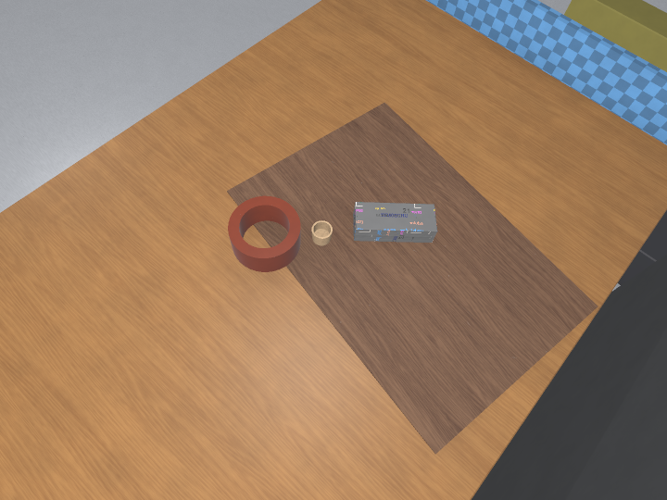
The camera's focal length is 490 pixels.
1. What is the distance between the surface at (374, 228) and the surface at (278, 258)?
15.7 centimetres
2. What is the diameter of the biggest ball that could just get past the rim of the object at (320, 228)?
2.8 centimetres
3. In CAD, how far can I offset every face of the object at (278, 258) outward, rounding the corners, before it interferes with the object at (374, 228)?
8.6 centimetres
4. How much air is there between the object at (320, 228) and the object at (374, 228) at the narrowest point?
3.6 centimetres
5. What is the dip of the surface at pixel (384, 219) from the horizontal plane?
0°
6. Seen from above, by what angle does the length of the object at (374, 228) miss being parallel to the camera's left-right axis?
0°
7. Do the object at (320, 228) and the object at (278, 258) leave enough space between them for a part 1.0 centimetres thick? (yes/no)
yes
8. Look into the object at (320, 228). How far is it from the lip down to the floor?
2.0 centimetres
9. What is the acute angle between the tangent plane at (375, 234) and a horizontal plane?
90°
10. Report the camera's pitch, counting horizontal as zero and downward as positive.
62°
